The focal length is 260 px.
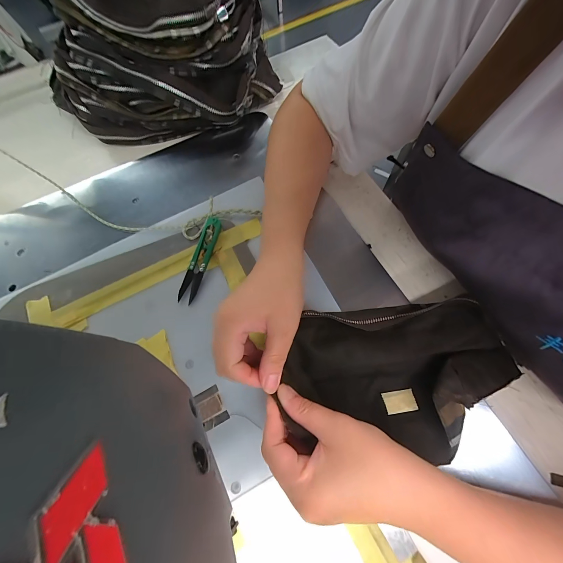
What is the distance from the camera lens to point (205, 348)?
0.910ft

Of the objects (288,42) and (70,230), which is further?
(288,42)

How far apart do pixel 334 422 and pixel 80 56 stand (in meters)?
0.507

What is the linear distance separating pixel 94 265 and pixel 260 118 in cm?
31.5

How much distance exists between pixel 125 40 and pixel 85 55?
0.054m

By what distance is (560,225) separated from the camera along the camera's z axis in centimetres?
18.2

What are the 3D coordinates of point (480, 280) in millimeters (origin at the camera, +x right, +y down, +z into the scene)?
(170, -1, 222)

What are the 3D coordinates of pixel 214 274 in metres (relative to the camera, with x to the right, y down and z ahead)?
(-0.077, -0.008, 0.301)

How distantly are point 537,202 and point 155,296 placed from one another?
1.156ft

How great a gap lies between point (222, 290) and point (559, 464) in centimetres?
35.1

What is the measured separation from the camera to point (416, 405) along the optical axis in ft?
0.781

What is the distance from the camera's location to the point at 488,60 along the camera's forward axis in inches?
6.92

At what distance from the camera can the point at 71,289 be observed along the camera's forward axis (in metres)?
0.304

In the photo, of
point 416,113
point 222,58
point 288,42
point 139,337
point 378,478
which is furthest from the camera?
point 288,42

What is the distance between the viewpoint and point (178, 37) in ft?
1.014

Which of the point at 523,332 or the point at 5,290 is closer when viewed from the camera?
the point at 523,332

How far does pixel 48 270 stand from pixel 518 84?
48.3cm

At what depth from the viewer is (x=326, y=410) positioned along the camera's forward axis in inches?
7.84

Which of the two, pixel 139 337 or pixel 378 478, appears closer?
pixel 378 478

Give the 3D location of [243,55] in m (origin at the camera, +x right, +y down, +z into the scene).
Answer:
(-0.048, -0.288, 0.331)

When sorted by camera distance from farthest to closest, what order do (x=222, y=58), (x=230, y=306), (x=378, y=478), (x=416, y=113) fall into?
1. (x=222, y=58)
2. (x=416, y=113)
3. (x=230, y=306)
4. (x=378, y=478)

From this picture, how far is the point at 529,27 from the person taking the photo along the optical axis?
0.518ft

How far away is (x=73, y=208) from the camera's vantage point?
1.140 ft
